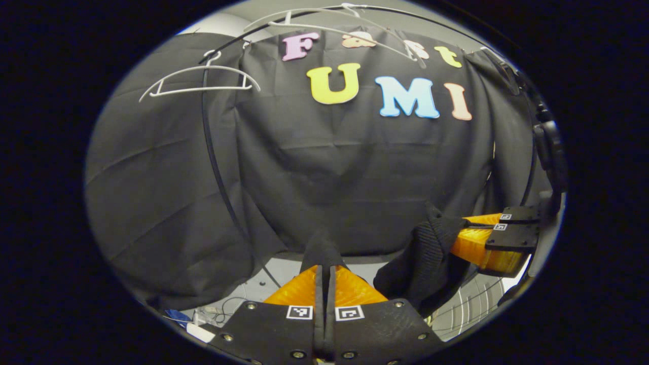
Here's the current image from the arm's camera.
[INFO] point (288,261) farther than point (324,174) by (inches): 15.2
[INFO] depth of the rail @ (213,152) (inches): 16.1
[INFO] sensor-to-point (372,78) distance (inches): 26.7
[INFO] point (276,254) depth value (inches): 53.2
[INFO] distance camera to point (320,191) (inches): 37.3
[INFO] depth at point (277,107) (inches): 32.3
